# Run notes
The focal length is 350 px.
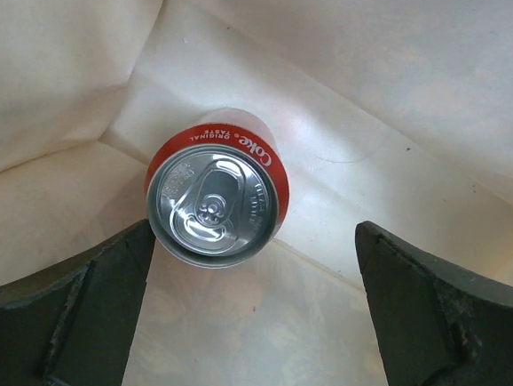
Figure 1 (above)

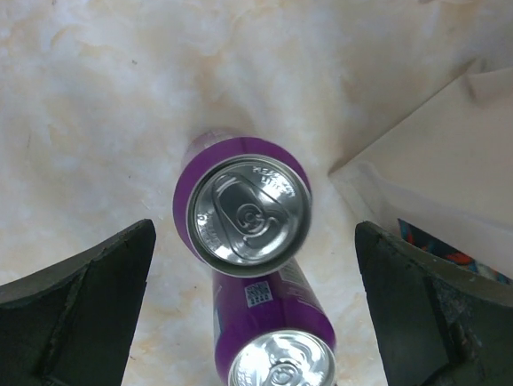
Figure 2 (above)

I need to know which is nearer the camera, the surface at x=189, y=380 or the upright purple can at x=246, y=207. the upright purple can at x=246, y=207
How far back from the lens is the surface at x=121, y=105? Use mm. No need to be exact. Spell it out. two hundred thirty-five millimetres
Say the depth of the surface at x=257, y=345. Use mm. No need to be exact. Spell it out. one hundred sixty-five millimetres
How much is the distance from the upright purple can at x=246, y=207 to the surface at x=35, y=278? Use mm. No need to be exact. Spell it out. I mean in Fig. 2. eighty-one millimetres
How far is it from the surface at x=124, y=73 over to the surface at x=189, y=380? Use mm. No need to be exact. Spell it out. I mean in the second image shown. two hundred fifty-two millimetres
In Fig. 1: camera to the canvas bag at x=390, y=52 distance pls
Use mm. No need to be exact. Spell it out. one hundred sixty-five millimetres
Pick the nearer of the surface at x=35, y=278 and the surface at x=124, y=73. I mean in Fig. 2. the surface at x=35, y=278
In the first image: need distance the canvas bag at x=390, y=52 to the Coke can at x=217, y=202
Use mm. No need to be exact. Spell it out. one hundred twelve millimetres
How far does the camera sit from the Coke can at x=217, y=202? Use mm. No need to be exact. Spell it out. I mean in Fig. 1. one hundred thirty-one millimetres
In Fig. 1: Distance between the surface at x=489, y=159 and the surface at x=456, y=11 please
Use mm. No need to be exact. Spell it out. one hundred thirteen millimetres
